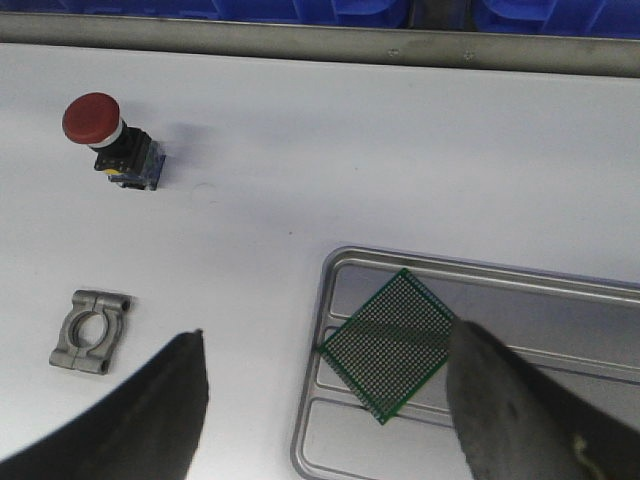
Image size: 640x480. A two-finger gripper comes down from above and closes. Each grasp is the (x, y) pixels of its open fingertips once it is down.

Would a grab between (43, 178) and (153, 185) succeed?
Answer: No

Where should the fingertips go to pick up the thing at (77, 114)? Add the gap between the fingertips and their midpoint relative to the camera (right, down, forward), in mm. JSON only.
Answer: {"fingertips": [[79, 170], [146, 112]], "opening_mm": 60, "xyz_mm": [-146, -62, 343]}

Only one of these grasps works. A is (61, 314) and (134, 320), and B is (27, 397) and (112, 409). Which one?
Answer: A

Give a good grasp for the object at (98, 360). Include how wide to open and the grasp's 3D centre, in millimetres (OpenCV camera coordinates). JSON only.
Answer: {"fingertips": [[54, 325], [134, 338]], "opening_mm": 62, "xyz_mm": [-157, 70, 337]}

